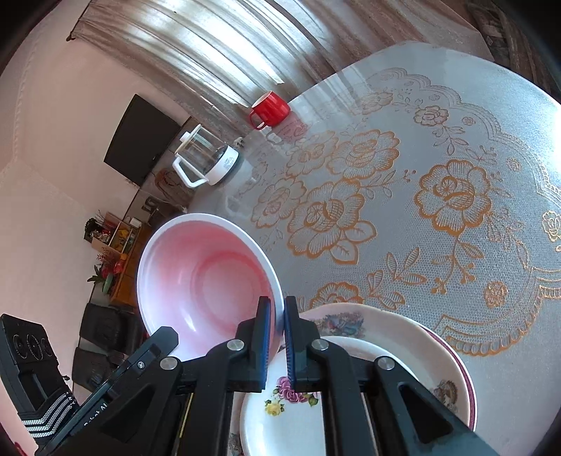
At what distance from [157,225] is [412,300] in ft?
9.531

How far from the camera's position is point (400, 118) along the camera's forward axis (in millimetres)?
237

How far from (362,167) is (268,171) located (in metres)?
0.223

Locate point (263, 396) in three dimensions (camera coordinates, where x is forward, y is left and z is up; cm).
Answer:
(15.2, 1.0, -13.0)

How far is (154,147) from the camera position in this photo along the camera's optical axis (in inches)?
69.61

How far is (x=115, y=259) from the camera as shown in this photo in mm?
2381

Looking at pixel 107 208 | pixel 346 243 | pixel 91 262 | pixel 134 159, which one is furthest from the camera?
pixel 107 208

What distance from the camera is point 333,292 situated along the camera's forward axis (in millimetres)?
196

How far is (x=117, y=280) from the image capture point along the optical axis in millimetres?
2156

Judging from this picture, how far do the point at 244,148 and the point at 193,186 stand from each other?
203 millimetres

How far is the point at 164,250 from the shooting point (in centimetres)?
14.0

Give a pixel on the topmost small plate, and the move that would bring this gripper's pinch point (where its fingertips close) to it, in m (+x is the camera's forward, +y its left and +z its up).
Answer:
(280, 421), offset (0.009, -0.004, -0.115)

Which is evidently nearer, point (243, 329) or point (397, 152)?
point (243, 329)

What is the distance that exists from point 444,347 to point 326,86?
645mm

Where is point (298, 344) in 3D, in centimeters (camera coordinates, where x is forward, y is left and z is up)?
(7.9, -0.9, -4.0)

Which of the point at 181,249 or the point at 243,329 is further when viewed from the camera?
the point at 181,249

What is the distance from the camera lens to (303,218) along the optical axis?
27.9 cm

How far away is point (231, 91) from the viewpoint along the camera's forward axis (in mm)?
1371
